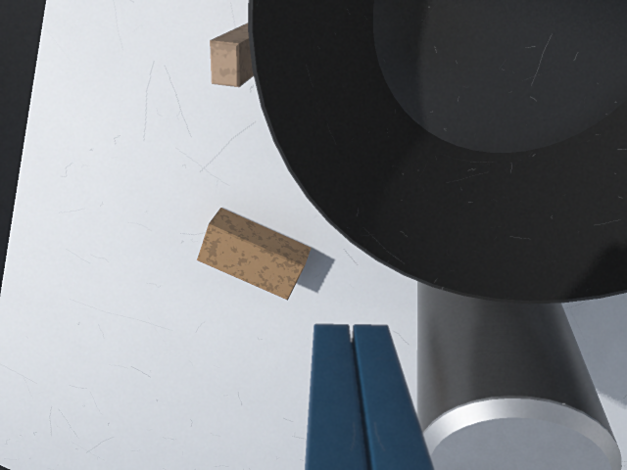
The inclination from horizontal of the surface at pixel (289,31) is 67 deg.
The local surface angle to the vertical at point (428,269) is 14 deg.
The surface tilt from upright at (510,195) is 29 deg.
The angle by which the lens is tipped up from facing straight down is 33 deg.
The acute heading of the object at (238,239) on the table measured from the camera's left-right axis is 22 deg.
